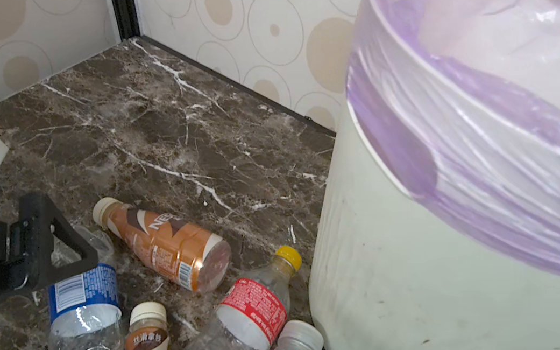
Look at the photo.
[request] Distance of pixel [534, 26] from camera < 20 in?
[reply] Yes
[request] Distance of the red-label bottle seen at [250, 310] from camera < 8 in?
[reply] No
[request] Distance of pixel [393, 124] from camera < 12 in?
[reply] Yes
